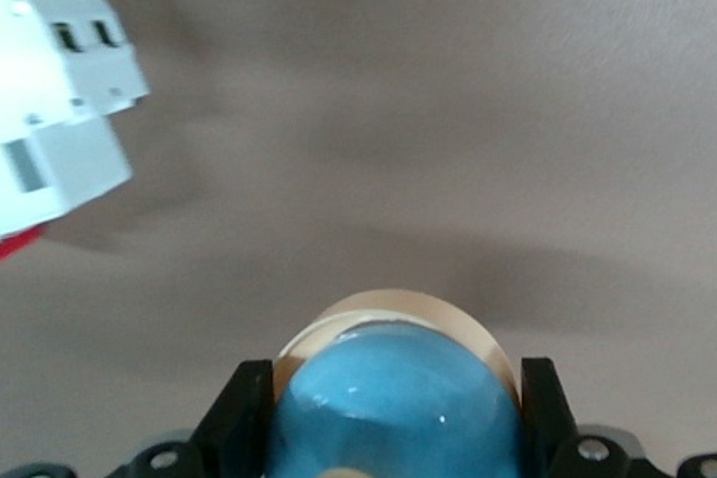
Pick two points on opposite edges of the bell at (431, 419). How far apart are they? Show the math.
Physical size ~ 5.2 cm
Opposite edges: (271, 419), (520, 419)
Size in pixels = 520 - 271 = 249 px
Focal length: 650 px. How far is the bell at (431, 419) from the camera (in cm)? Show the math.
Depth = focal length * physical size / size in pixels = 650 * 5.2 / 249 = 13.6 cm
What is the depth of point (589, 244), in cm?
20.0
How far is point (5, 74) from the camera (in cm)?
16.4
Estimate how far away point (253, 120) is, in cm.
19.8
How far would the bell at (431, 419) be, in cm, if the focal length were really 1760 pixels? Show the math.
Depth = focal length * physical size / size in pixels = 1760 * 5.2 / 249 = 36.8 cm
